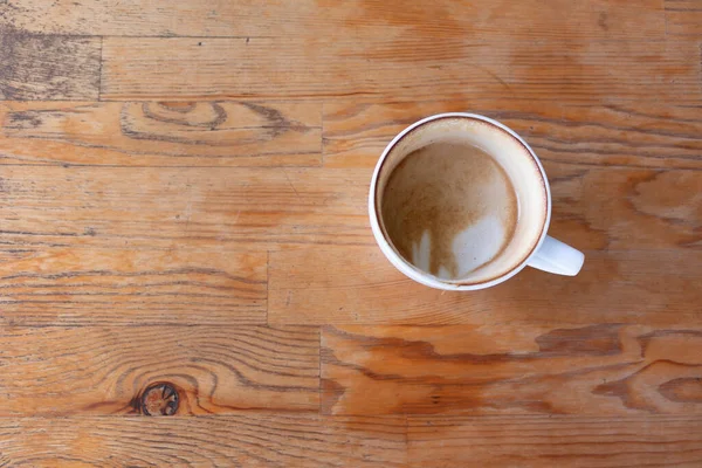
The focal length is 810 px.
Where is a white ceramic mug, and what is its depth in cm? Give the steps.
Location: (523, 185)
Opposite edges: (394, 138), (579, 269)
Size in pixels = sqrt((579 - 394)**2 + (269 - 138)**2) = 227 px
True size ~ 11.1 cm
Distance = focal length * true size / size in pixels = 810 * 11.1 / 227 = 39.6 cm
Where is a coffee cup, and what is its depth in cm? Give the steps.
Location: (465, 204)
Opposite edges: (378, 162), (582, 265)
Size in pixels = sqrt((582 - 378)**2 + (265 - 162)**2) = 229 px
True size ~ 11.9 cm
Distance = focal length * true size / size in pixels = 810 * 11.9 / 229 = 42.1 cm
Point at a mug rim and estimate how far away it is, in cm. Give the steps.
Location: (411, 267)
Opposite edges: (392, 262), (528, 145)
Size in pixels = sqrt((528 - 392)**2 + (262 - 145)**2) = 179 px
True size ~ 8.7 cm
Distance = focal length * true size / size in pixels = 810 * 8.7 / 179 = 39.4 cm
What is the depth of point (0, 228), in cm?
45.7
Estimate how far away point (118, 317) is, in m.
0.453
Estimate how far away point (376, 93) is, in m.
0.467
